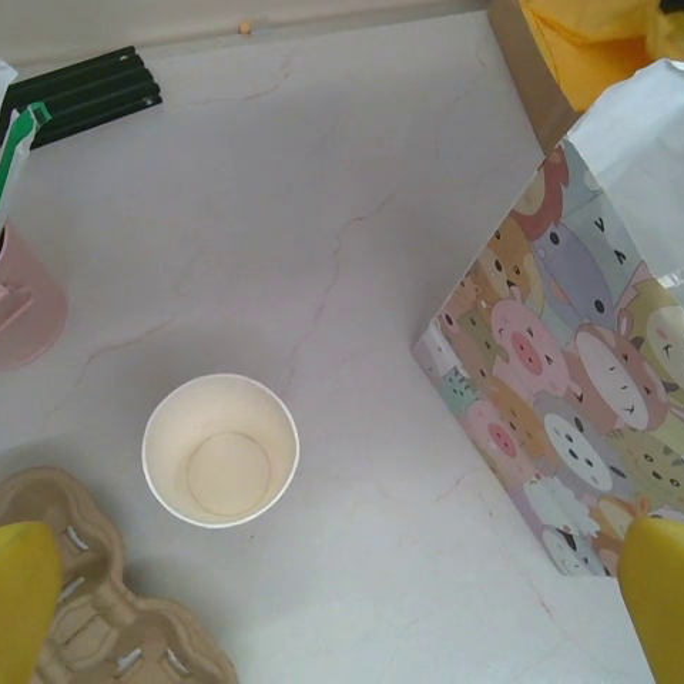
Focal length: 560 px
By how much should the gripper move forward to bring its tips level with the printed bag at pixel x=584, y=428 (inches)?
6.9 in.
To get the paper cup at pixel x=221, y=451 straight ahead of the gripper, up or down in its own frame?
Down.
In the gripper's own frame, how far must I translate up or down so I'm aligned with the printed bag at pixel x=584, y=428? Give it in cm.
Down by 9.6 cm.
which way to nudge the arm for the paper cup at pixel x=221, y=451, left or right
Left.
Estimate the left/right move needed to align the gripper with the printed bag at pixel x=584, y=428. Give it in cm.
Right by 13.2 cm.
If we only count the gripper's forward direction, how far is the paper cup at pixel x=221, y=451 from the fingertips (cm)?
27.2 cm.
